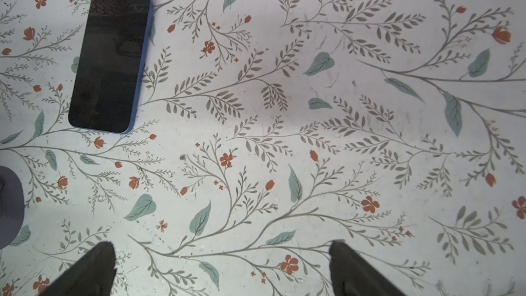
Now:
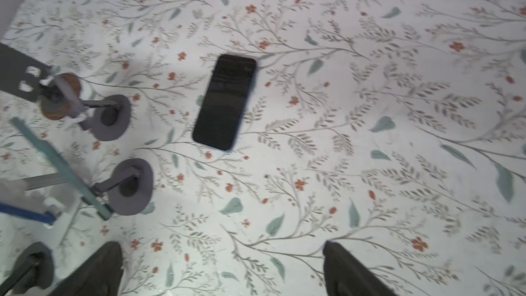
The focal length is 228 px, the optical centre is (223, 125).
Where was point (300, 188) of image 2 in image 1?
[228, 164]
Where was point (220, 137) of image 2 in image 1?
[113, 113]
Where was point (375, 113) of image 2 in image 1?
[310, 50]
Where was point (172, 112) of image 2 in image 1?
[38, 89]
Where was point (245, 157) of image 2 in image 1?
[152, 136]
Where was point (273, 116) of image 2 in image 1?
[183, 73]
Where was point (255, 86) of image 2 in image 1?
[153, 33]
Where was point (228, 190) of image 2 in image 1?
[133, 186]
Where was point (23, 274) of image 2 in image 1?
out of view
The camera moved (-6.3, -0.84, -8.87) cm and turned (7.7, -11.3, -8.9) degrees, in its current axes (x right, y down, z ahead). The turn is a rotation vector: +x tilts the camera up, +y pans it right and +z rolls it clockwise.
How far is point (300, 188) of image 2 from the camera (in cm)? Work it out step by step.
In image 1: (228, 164)
Lens distortion: small
Corrected for the turn = (228, 164) rotated by (-7.7, 11.3, 8.9) degrees = (266, 202)
Disparity in x = 266 - 300 = -34 px
Pixels from centre = 266 - 223 = 43 px
Depth = (focal length · move right - pixels from centre · move ahead) / disparity = (228 · (-6.3) - 43 · (-8.87)) / (-34) = (-1436.4 - (-381.41)) / (-34) = -1054.99 / (-34) = 31.0 cm
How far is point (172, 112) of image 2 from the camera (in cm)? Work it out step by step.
In image 1: (38, 89)
Lens distortion: small
Corrected for the turn = (38, 89) rotated by (-7.7, 11.3, 8.9) degrees = (110, 101)
Disparity in x = 110 - 172 = -62 px
Pixels from centre = 110 - 223 = -113 px
Depth = (focal length · move right - pixels from centre · move ahead) / disparity = (228 · (-6.3) - (-113) · (-8.87)) / (-62) = (-1436.4 - 1002.31) / (-62) = -2438.71 / (-62) = 39.3 cm
